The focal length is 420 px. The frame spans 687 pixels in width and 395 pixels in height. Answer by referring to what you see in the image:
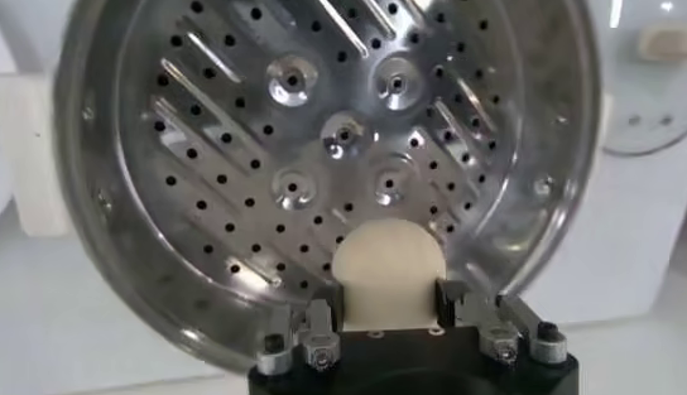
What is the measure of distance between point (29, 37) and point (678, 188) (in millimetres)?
811

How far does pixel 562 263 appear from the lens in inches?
23.46

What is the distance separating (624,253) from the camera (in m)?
0.62

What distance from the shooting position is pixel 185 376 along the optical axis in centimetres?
51.3

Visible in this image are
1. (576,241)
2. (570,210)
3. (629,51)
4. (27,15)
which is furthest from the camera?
(576,241)

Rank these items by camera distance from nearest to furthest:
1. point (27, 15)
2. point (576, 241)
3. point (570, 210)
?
point (570, 210), point (27, 15), point (576, 241)

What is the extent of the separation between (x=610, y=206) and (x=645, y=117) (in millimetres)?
131

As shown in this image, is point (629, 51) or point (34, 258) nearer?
point (34, 258)

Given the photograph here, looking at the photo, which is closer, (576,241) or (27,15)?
(27,15)

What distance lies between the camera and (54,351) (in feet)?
1.53

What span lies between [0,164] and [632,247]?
79.1 cm

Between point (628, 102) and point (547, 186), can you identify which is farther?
point (628, 102)

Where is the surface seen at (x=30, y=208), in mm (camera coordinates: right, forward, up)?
(-161, 224, -6)

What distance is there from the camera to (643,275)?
2.131 ft

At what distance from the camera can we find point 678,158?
1.873ft

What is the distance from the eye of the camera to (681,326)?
1.917 ft

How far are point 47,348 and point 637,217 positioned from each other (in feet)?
2.57

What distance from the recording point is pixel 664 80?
50.0cm

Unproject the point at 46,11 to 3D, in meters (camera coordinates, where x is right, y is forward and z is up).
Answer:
(-0.243, 0.354, 0.152)

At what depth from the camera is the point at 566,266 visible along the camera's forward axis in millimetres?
599

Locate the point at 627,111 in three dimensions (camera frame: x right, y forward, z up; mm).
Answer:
(363, 507, 110)

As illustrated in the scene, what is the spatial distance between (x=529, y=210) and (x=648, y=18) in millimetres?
355
